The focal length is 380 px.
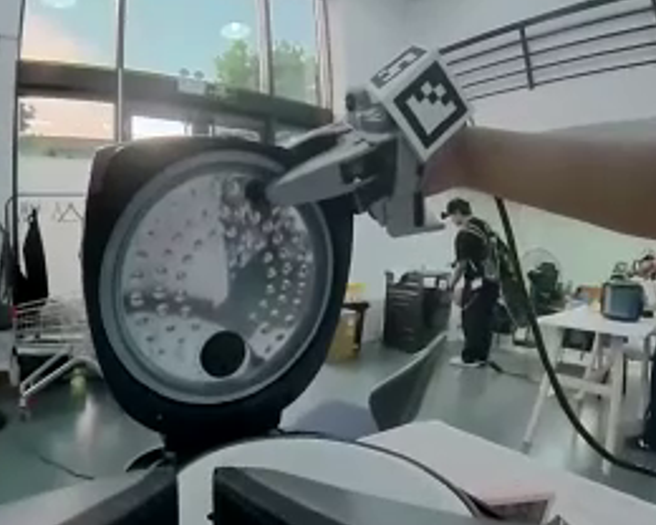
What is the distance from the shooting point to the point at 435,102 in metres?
0.32

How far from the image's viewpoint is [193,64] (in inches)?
138.24

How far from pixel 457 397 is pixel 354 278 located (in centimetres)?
202.5

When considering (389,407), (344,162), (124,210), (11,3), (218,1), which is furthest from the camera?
(218,1)

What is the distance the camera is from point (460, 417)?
8.793ft

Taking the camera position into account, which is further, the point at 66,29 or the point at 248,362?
the point at 66,29

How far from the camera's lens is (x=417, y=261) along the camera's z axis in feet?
18.43

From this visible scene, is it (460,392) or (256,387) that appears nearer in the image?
(256,387)

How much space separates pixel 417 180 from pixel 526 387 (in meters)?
3.61

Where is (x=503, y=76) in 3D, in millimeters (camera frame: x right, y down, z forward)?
(2216, -2201, 4555)

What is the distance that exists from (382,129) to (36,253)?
2852 mm

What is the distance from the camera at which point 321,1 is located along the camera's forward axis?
15.641 feet

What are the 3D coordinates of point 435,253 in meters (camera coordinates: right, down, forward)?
(1.600, -0.135, 5.926)

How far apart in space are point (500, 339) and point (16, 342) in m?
5.18

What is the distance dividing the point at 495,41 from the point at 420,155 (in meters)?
5.39

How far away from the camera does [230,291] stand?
352 millimetres

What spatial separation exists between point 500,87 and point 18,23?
512.9 centimetres

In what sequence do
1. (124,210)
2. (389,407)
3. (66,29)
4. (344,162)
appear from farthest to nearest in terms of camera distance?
(66,29) > (389,407) > (344,162) > (124,210)

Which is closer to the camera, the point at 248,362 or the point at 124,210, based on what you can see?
the point at 124,210

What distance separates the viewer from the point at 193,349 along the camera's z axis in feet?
1.10

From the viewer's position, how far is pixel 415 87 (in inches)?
12.12

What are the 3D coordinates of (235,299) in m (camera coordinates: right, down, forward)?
(-0.086, 0.035, 0.357)

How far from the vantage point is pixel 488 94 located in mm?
4714
